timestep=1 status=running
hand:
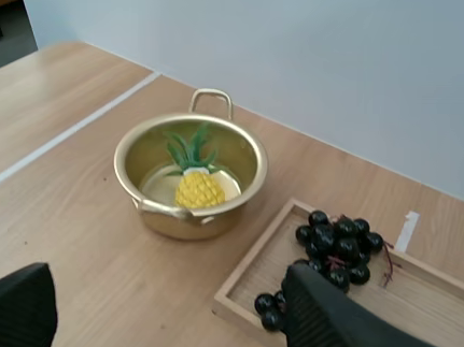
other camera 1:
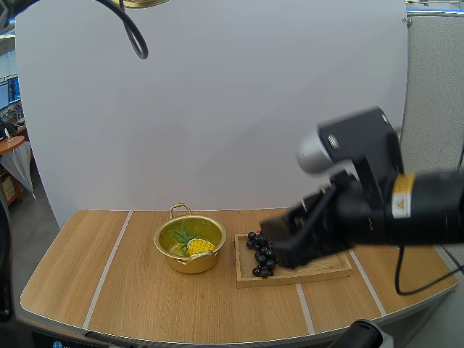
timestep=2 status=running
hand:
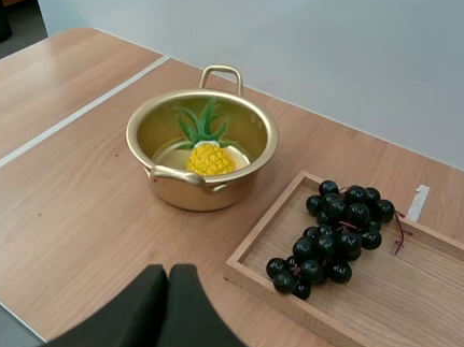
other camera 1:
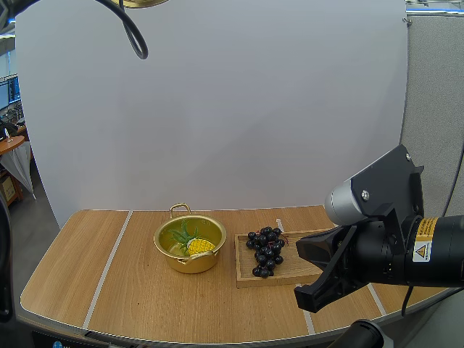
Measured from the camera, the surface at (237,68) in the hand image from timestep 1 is 0.611 metres away.
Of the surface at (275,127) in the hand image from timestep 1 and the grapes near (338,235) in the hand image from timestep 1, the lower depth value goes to the grapes near (338,235) in the hand image from timestep 1.
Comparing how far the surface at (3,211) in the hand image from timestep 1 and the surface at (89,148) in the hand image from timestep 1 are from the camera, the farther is the surface at (89,148) in the hand image from timestep 1.
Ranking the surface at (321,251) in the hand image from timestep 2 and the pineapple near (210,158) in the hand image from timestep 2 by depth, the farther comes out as the pineapple near (210,158) in the hand image from timestep 2.
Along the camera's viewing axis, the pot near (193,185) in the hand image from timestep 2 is 0.417 metres out.
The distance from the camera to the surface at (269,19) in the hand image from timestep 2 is 0.567 metres.
